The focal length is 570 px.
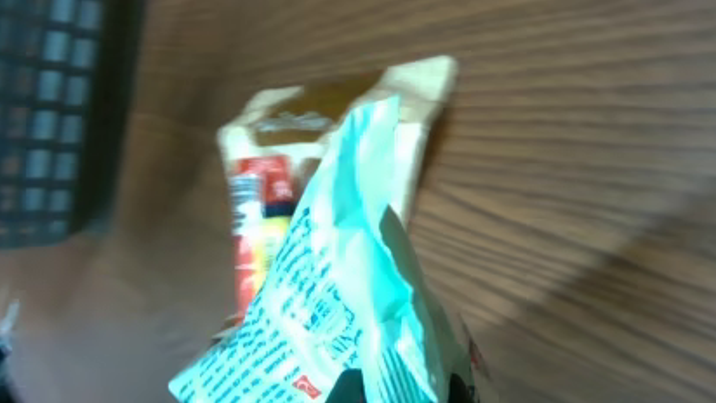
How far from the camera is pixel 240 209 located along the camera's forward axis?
311mm

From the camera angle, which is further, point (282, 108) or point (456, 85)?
point (282, 108)

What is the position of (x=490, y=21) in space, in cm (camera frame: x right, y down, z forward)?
(6.3, -8.5, 26.0)

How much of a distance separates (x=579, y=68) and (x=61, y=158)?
50.1cm

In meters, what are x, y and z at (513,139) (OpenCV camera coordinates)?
(0.069, -0.027, 0.244)

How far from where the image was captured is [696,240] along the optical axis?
184mm

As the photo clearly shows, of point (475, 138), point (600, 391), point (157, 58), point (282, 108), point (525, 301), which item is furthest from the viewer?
point (157, 58)

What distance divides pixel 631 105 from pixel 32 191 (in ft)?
1.739

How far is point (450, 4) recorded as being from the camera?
0.279 meters

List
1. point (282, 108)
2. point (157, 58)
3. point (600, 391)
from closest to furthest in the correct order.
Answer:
point (600, 391), point (282, 108), point (157, 58)

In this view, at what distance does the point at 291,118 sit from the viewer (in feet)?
1.016

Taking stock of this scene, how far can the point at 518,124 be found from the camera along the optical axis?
0.243m

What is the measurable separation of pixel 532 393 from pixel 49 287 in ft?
2.295

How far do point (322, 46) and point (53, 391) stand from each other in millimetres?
575

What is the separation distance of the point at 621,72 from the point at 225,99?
0.316m

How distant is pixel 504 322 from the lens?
24.0 cm

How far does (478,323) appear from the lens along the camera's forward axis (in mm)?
250

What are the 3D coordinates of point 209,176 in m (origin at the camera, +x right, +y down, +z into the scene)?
(-0.115, -0.020, 0.454)

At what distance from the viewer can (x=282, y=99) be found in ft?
1.138

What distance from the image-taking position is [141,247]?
54.1cm

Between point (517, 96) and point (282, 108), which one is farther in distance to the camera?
point (282, 108)

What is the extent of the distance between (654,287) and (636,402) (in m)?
0.042

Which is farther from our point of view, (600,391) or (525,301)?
(525,301)
